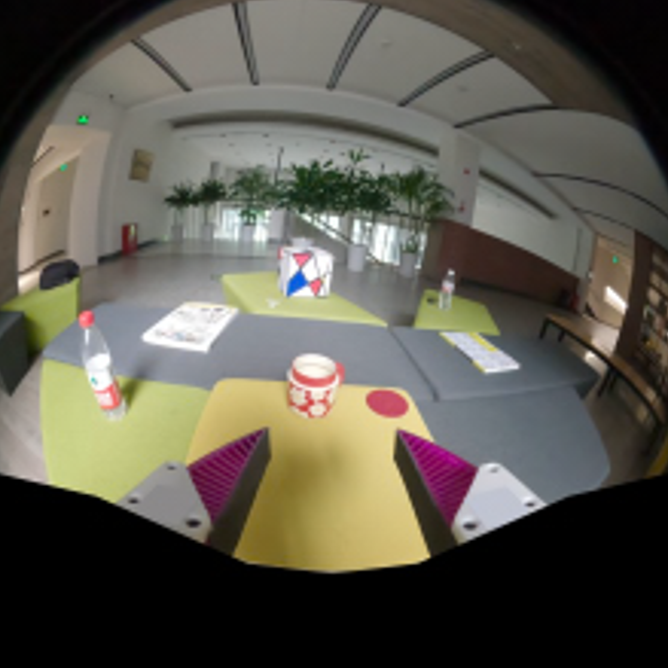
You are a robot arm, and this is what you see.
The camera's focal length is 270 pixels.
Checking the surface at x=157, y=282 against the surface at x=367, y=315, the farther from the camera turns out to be the surface at x=157, y=282.
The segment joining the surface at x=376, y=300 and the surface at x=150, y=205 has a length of 5.55 m.
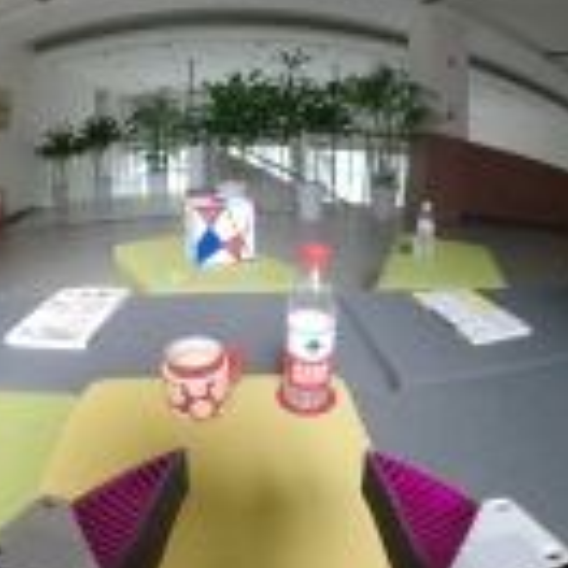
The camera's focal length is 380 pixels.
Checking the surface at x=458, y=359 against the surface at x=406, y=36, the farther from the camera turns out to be the surface at x=406, y=36.
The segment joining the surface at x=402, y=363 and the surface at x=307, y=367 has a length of 0.33 m.
